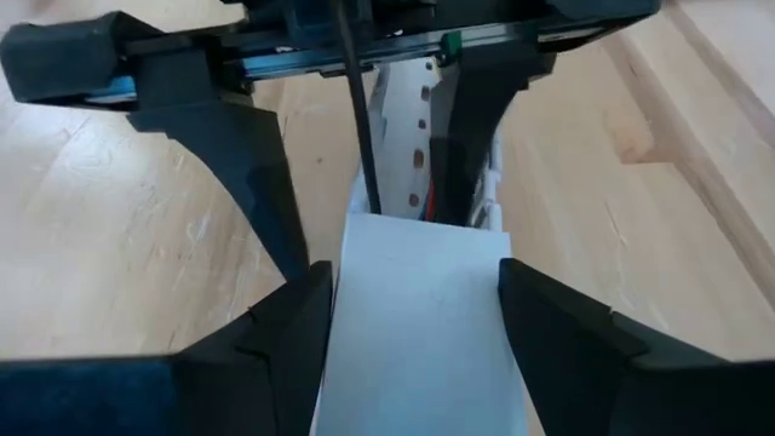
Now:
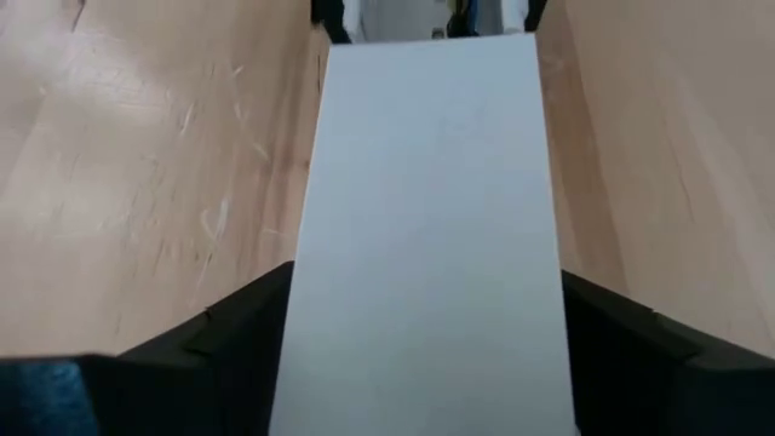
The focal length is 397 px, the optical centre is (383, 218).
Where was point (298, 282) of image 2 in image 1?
moved
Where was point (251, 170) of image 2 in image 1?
[227, 196]
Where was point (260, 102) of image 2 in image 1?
hidden
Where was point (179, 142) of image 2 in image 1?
[174, 175]
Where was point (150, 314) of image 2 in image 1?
[139, 295]
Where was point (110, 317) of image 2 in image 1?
[106, 298]
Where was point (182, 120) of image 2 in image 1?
[177, 160]
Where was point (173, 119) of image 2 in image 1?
[171, 159]
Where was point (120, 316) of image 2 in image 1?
[114, 297]
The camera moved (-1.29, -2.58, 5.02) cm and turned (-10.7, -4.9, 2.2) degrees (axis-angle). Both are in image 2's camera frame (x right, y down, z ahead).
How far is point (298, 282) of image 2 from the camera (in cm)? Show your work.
Same point in image 1: it moved, so can't triangulate
Estimated depth ≈ 7.8 cm
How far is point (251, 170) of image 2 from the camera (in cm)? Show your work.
Same point in image 1: (227, 196)
Lens distortion: small
Without the rotation = (227, 196) rotated by (10.7, 4.9, -2.2) degrees = (259, 127)
Parallax in y = 127 - 170 = -43 px
Pixels from centre = 127 - 218 = -91 px
Depth = (focal length * move down - pixels from centre * move ahead) / parallax = (397 * (-2.58) - (-91) * 5.02) / (-43) = (-1024.26 - (-456.82)) / (-43) = -567.44 / (-43) = 13.2 cm
